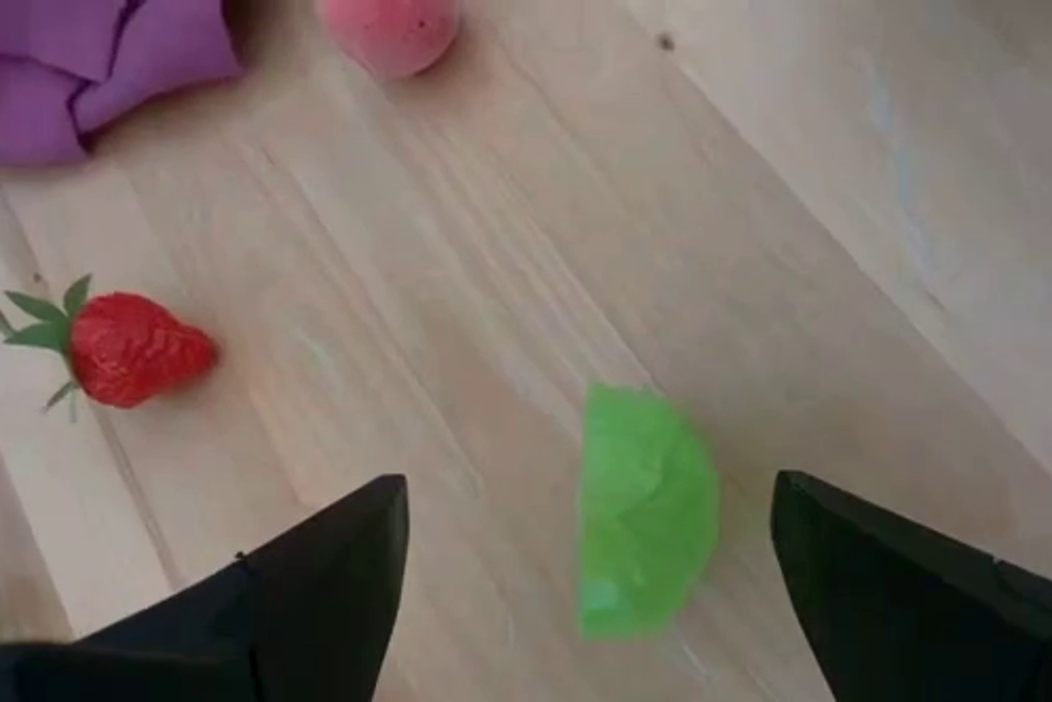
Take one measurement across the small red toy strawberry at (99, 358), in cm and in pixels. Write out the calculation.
Physical span ~ 2.8 cm
Endpoints: (99, 297), (99, 400)
Span in the image = 400 - 297 = 103 px
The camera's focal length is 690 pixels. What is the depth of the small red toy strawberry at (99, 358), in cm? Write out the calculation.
Distance = focal length * physical span / span in the image = 690 * 2.8 / 103 = 18.8 cm
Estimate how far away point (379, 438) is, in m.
0.176
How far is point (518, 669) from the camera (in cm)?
15.7
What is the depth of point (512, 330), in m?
0.165
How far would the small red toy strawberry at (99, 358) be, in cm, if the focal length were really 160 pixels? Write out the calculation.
Distance = focal length * physical span / span in the image = 160 * 2.8 / 103 = 4.3 cm
